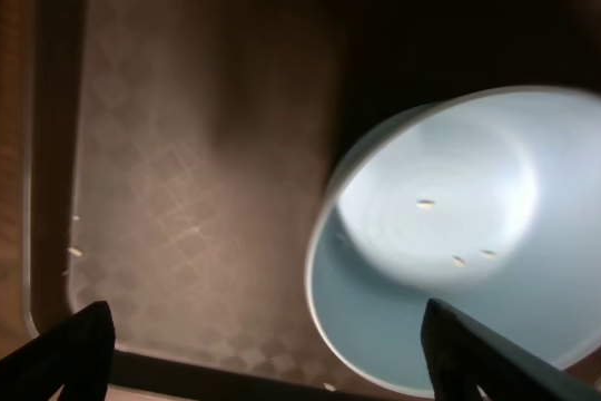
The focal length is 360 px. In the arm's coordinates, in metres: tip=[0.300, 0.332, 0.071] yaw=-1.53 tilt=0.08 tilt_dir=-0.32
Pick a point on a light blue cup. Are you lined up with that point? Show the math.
Light blue cup: pixel (542, 289)
Where the gripper would land: (266, 214)
Error right in the picture ≈ 0.124 m
Error up in the picture ≈ -0.028 m
Picture right, in the arm's axes = (cos(yaw), sin(yaw)) = (cos(-1.53), sin(-1.53)) = (0.041, -0.999)
Picture up, in the arm's axes = (-sin(yaw), cos(yaw)) = (0.999, 0.041)
Move = error right × picture right + error up × picture up = 0.124 × (0.041, -0.999) + (-0.028) × (0.999, 0.041) = (-0.023, -0.125) m
Goal = tip + move = (0.300, 0.332) + (-0.023, -0.125) = (0.277, 0.207) m
Distance to move = √((-0.023)² + (-0.125)²) = 0.127 m
Lined up (within 0.02 m)? 0.127 ≥ 0.02, so no
